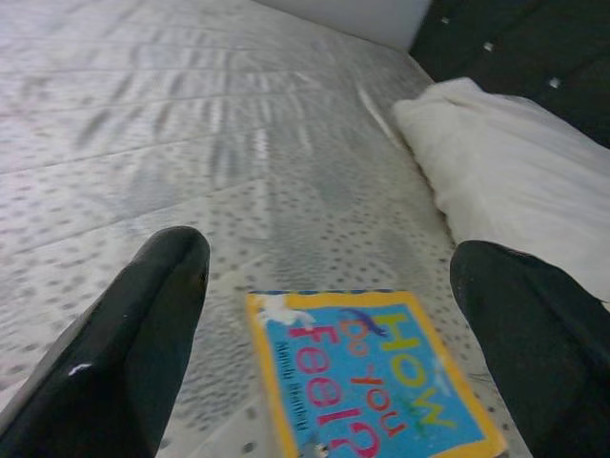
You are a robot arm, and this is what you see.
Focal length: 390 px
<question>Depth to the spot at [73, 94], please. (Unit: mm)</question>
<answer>476</answer>
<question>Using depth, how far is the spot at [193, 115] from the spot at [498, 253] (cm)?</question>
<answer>51.8</answer>
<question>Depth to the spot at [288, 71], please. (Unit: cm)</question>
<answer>81.4</answer>
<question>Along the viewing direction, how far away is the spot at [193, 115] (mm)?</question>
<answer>537</answer>
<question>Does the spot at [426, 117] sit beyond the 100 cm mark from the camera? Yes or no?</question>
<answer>no</answer>
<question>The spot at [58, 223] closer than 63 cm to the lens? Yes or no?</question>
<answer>yes</answer>
